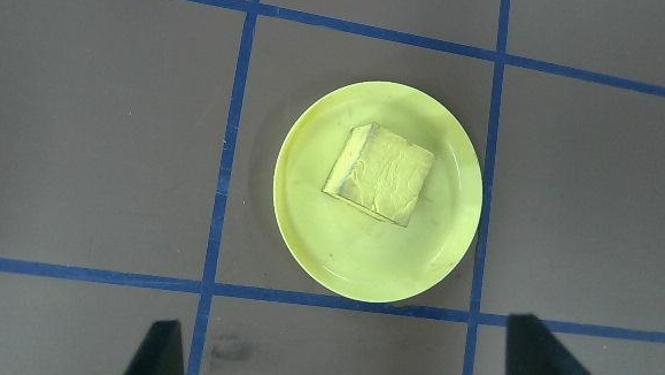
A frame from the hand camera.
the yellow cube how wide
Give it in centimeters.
It's about 7.1 centimeters across.
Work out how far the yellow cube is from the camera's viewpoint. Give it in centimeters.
That's 40.1 centimeters.
